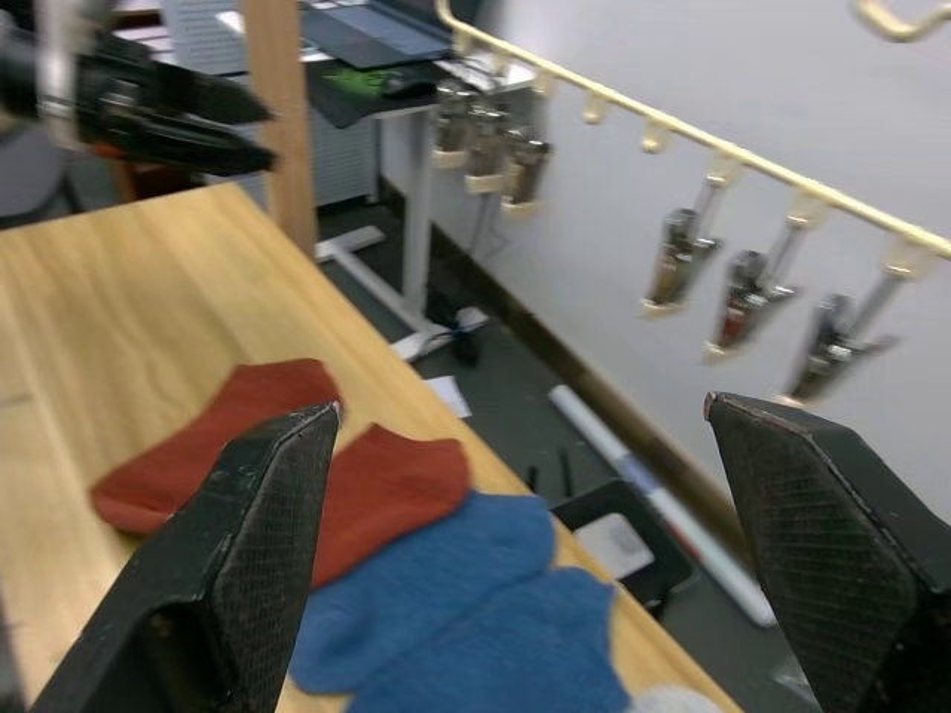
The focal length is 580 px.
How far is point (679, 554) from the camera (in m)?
1.053
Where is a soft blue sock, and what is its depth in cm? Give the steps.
Location: (437, 572)
Endpoints: (391, 546), (442, 628)
Size in pixels = √((442 − 391)² + (628 − 546)²) = 97 px
Actual size ≈ 5.7 cm
Distance from the camera = focal length × actual size ÷ size in pixels = 580 × 5.7 ÷ 97 = 34.1 cm
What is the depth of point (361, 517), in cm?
35.9
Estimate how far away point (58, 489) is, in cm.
35.6
